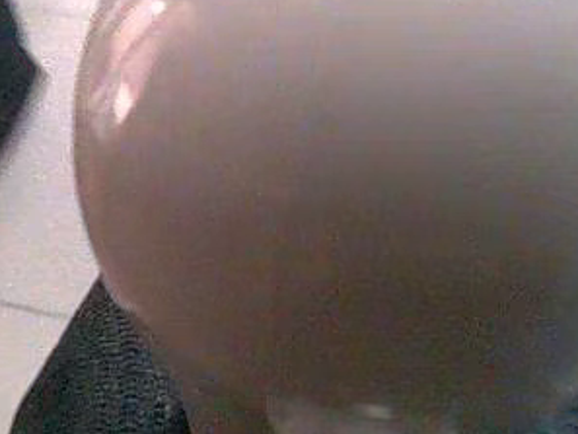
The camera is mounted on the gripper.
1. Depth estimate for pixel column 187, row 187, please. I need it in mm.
Roughly 54 mm.
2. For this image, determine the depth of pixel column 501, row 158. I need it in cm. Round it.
Close to 5 cm.
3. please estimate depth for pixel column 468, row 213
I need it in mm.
Somewhere near 51 mm.
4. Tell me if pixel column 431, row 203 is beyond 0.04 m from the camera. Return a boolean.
True
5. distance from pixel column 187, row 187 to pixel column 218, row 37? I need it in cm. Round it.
I get 1 cm.
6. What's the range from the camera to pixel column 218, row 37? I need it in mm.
It's roughly 52 mm from the lens.
